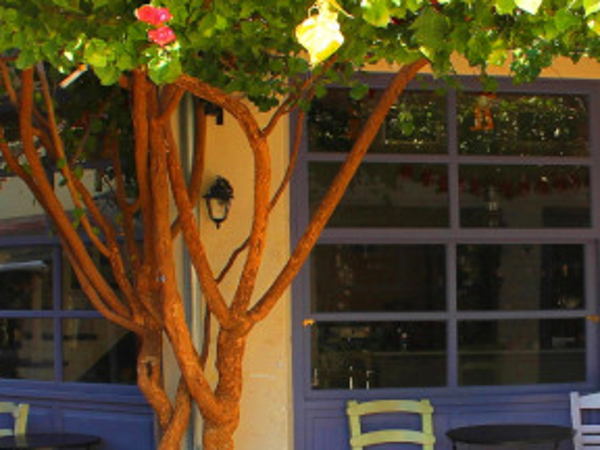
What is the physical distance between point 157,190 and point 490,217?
2.11m

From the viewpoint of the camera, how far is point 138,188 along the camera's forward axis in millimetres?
7185

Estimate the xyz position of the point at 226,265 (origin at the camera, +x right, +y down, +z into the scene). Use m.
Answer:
(-0.38, 0.21, 6.90)

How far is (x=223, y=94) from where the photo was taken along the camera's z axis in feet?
19.3

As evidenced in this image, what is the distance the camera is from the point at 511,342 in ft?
25.0

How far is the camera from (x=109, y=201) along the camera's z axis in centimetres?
784

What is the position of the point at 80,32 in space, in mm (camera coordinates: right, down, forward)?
(-768, -675, 4752)

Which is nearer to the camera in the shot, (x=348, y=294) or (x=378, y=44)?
(x=378, y=44)

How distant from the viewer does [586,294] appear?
768 centimetres

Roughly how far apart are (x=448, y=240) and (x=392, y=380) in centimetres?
85

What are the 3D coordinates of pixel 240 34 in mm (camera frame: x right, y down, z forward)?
(-221, -714, 5049)

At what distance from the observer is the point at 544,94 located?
7.69 meters

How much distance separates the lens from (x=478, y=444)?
23.4 ft

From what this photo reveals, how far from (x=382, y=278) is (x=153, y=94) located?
180cm

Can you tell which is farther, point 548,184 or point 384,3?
point 548,184

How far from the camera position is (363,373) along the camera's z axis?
24.5ft

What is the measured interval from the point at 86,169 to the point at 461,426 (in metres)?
2.63

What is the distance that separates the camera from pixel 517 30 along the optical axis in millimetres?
4908

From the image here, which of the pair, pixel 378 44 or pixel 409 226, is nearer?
pixel 378 44

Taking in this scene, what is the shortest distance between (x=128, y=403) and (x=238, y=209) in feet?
4.19

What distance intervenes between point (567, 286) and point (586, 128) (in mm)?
926
